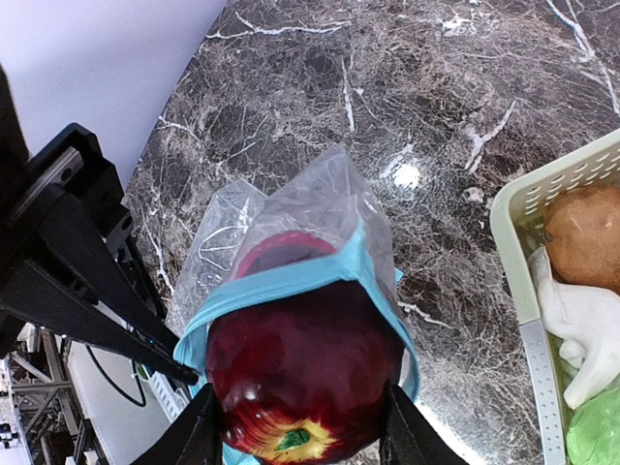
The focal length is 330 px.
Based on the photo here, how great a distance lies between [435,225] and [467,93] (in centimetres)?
11.2

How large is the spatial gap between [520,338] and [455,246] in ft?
0.273

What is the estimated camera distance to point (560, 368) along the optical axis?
12.6 centimetres

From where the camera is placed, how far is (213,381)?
0.083 meters

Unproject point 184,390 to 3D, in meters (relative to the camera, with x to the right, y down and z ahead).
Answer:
(-0.153, 0.208, 0.386)

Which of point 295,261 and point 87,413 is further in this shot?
point 87,413

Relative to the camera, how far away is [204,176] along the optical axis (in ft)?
1.340

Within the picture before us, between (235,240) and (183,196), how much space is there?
129 millimetres

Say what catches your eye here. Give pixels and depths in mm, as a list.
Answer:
- red apple (305, 373): 75 mm

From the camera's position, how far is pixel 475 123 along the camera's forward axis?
0.224 m

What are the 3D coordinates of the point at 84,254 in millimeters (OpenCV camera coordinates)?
(-73, 7, 96)

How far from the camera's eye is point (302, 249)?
111 millimetres

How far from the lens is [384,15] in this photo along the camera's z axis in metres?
0.280

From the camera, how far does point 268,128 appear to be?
351 millimetres

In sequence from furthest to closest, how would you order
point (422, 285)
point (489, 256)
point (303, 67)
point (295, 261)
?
1. point (303, 67)
2. point (422, 285)
3. point (489, 256)
4. point (295, 261)

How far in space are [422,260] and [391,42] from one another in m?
0.205

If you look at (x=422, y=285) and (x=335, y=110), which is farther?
(x=335, y=110)

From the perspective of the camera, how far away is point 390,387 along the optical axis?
85mm
